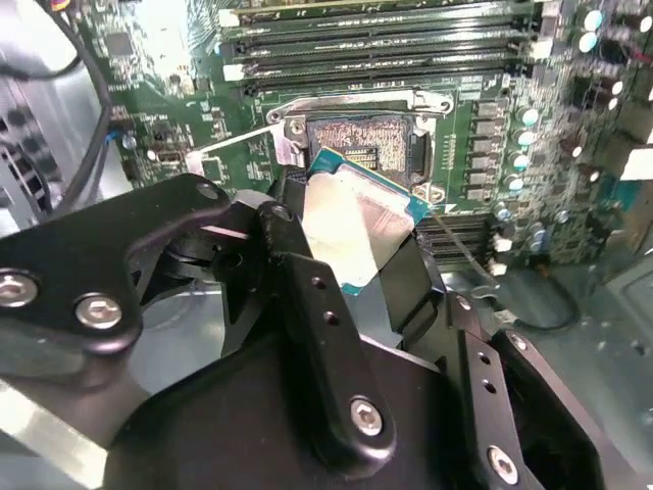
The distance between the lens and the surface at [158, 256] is 0.088 m.
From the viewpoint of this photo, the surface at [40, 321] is 0.054 m away.
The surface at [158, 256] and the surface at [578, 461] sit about 0.098 m from each other.
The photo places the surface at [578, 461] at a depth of 0.083 m.
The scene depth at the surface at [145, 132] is 0.232 m.
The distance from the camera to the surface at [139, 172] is 0.247 m.
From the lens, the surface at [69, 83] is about 0.229 m away.
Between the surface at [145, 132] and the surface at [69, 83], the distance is 0.051 m.
